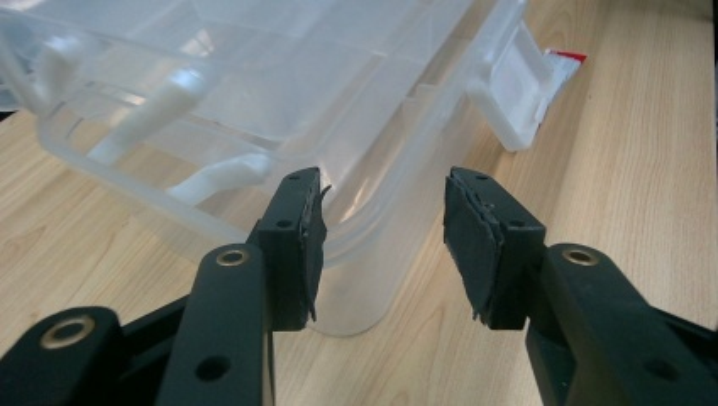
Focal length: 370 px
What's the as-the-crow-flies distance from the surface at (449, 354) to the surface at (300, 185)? 13.6 cm
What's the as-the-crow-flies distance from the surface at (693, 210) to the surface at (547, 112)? 11.4 cm
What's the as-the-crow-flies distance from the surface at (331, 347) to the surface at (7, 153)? 36.5 cm
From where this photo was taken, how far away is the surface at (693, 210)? 22.1 cm
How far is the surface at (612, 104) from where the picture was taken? 28.4 cm
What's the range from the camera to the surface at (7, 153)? 34.0 cm
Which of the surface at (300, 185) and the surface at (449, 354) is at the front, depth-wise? The surface at (300, 185)
